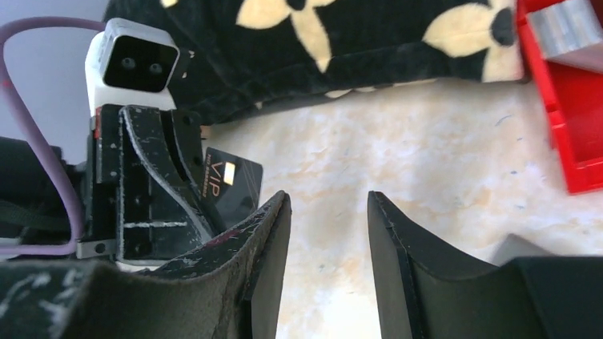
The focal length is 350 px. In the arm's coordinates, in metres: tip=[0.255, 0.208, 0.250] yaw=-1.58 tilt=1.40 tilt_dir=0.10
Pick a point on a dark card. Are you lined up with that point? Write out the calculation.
Dark card: at (232, 179)
Spot straight below the gripper: (465, 273)
Gap right in the image ≈ -0.060 m
Gap up in the image ≈ 0.021 m
Image right, in the arm's axes = (cos(yaw), sin(yaw)) = (cos(-1.58), sin(-1.58)) = (-0.009, -1.000)
Image up, in the arm's axes = (-sin(yaw), cos(yaw)) = (1.000, -0.009)
Move = gap right · image right + gap up · image up = -0.060 · (-0.009, -1.000) + 0.021 · (1.000, -0.009) = (0.022, 0.060) m
Goal = tip + move = (0.255, 0.208) + (0.022, 0.060) = (0.277, 0.268) m
Distance to move = √(0.022² + 0.060²) = 0.064 m
Lined up (within 0.02 m)? 0.064 ≥ 0.02, so no
